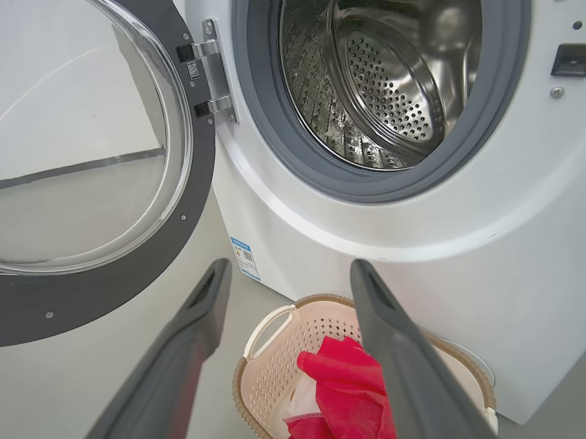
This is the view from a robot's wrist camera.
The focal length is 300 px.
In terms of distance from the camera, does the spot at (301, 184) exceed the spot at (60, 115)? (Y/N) Y
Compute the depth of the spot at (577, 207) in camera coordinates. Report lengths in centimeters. It's roughly 24.4 cm from the lens.
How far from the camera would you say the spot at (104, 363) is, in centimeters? Looks like 59.8 cm.
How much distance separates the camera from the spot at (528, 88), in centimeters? Its depth is about 24.1 cm.
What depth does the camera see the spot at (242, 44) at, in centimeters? Approximately 40.0 cm.
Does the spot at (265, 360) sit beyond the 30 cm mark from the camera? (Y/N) Y
